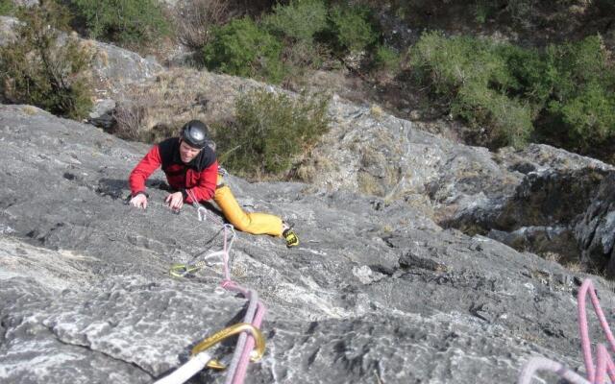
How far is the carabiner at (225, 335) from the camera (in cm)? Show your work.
Edges: (191, 355), (264, 337)
Actual size ≈ 23.6 cm
Size in the image = sqrt((264 - 191)^2 + (355 - 337)^2) = 75 px
Focal length ≈ 590 px
Depth = focal length * actual size / size in the image = 590 * 23.6 / 75 = 185.7 cm
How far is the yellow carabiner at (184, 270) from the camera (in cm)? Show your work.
Edges: (169, 270), (198, 270)
Actual size ≈ 16.4 cm
Size in the image = 198 - 169 = 29 px
Depth = focal length * actual size / size in the image = 590 * 16.4 / 29 = 333.7 cm
